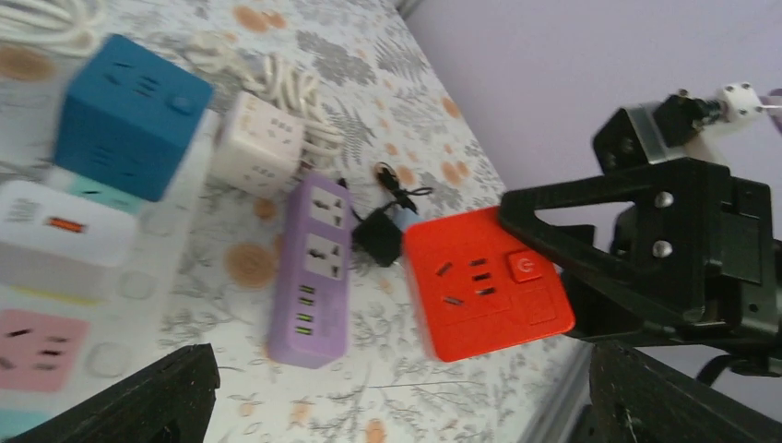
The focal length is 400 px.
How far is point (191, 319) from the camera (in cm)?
26.1
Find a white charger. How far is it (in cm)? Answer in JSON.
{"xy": [66, 235], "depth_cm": 16.8}
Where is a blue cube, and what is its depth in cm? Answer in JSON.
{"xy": [136, 101], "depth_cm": 20.8}
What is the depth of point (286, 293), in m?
0.292
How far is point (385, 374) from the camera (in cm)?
34.2
